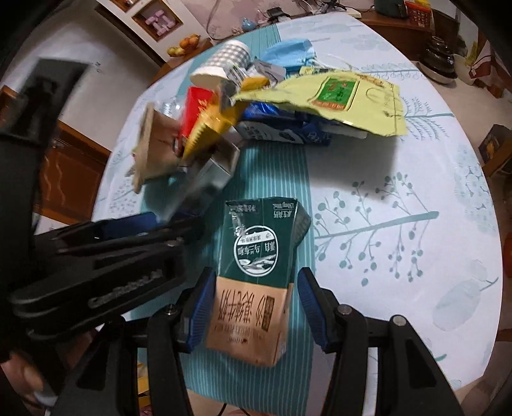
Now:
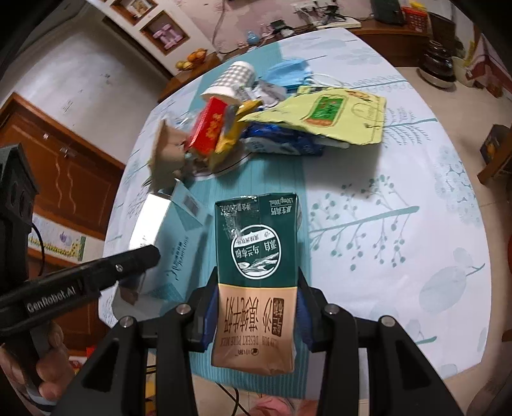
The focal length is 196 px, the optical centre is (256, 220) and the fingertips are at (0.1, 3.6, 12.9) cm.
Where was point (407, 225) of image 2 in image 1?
[426, 234]
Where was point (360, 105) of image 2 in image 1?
[374, 90]
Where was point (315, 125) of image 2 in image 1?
[325, 108]
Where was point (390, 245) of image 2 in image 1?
[407, 256]
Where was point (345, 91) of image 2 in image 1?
[354, 74]
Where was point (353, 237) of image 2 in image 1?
[366, 246]
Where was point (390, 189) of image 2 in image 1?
[408, 190]
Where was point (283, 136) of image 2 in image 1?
[284, 120]
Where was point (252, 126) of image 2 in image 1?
[246, 108]
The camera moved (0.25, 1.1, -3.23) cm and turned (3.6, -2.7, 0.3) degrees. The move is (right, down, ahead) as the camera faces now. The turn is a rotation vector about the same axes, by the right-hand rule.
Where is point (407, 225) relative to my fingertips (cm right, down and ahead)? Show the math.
Same point in image 1: (426, 234)
Lens distortion: too large to triangulate
Depth ≈ 12.9 cm
Right of the camera ≈ 12.7 cm
Down from the camera ≈ 0.4 cm
From the fingertips = (right, down, depth) - fingertips = (12.7, 0.4, 12.9) - (0.1, 3.6, 12.9) = (12.6, -3.2, 0.0) cm
If I closed now, would that point be between the fingertips? no
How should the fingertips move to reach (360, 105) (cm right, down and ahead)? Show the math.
Same point in image 1: (374, 90)
Lens distortion: too large to triangulate
Depth ≈ 15.5 cm
Right of the camera ≈ 10.6 cm
Down from the camera ≈ -11.8 cm
From the fingertips = (right, down, depth) - fingertips = (10.6, -11.8, 15.5) - (0.1, 3.6, 12.9) = (10.5, -15.4, 2.6) cm
If I closed now, would that point be between the fingertips? no
